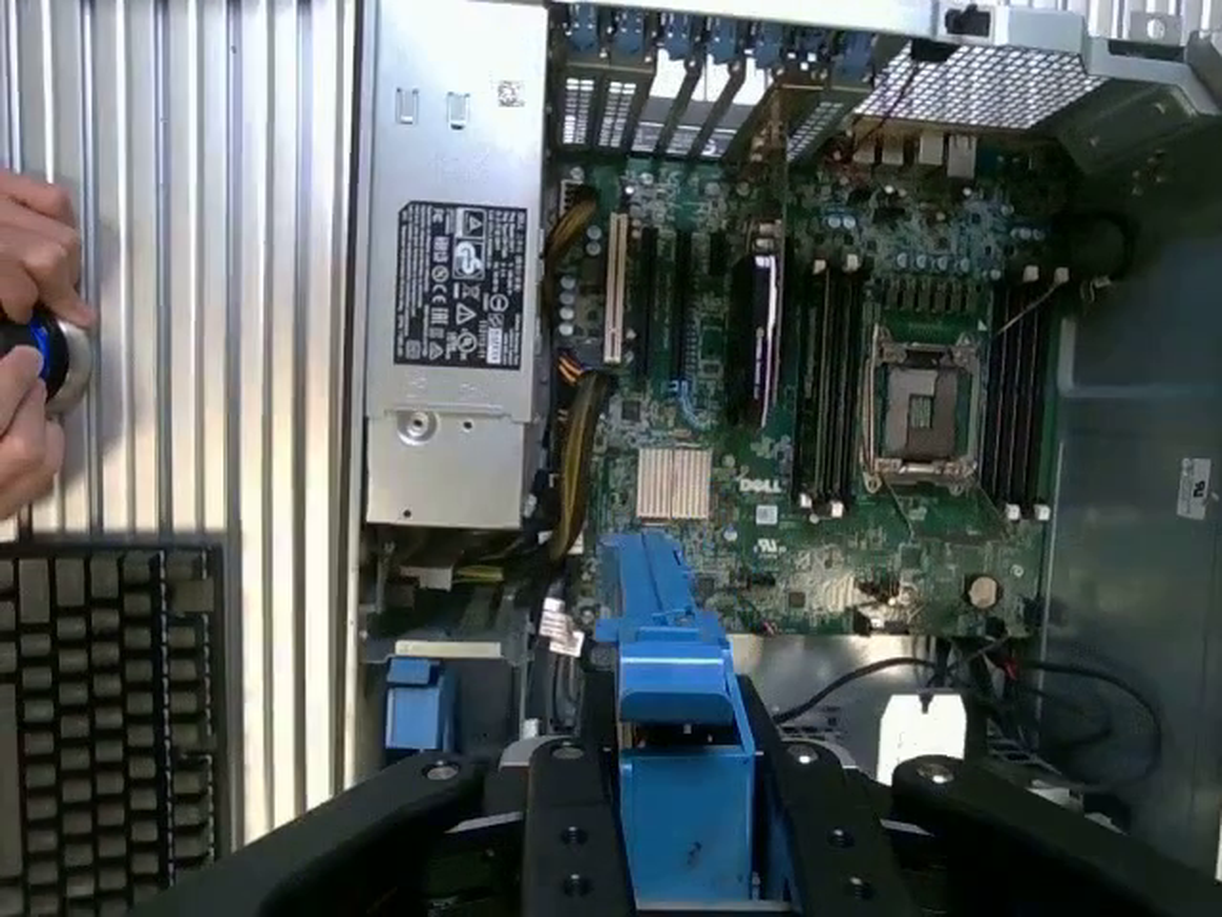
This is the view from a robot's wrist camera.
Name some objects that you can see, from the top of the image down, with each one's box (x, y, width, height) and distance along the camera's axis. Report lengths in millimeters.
silver power supply unit: [361, 4, 187, 525], 296 mm
green computer motherboard: [554, 141, 515, 493], 456 mm
black keyboard: [0, 544, 223, 373], 433 mm

